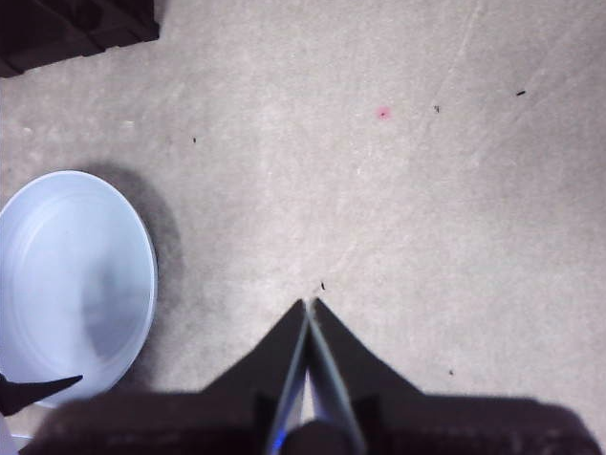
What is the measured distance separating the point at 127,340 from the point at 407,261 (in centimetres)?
24.4

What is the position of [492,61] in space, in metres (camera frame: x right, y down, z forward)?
(0.129, -0.113, 0.292)

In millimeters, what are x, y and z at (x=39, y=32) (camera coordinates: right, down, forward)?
(-253, -187, 418)

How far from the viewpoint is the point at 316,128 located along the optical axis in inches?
13.06

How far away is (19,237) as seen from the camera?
0.428m

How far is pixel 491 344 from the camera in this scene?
279 mm

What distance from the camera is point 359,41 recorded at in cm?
32.5

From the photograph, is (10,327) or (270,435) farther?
(10,327)

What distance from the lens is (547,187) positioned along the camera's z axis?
275mm

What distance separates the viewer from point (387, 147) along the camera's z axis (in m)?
0.312

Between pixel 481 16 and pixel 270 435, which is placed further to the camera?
pixel 481 16

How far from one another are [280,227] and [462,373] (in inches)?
6.48

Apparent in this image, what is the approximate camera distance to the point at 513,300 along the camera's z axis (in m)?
0.277

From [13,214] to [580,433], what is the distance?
470 mm

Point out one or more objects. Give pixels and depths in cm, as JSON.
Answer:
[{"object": "rack", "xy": [73, 27], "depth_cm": 37.1}]

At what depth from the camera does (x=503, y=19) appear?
0.291 metres

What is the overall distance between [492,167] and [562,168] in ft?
0.134

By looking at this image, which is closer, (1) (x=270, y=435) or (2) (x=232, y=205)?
(1) (x=270, y=435)
